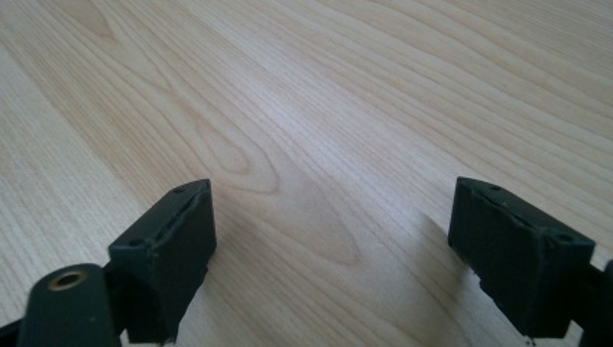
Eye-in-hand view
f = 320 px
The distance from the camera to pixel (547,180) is 11.4 cm.
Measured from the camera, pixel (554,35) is 15.4 cm away.
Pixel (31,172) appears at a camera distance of 11.5 cm.
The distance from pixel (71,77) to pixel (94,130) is 3.6 cm.
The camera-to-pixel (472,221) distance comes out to 7.8 cm.
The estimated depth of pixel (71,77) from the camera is 13.8 cm.
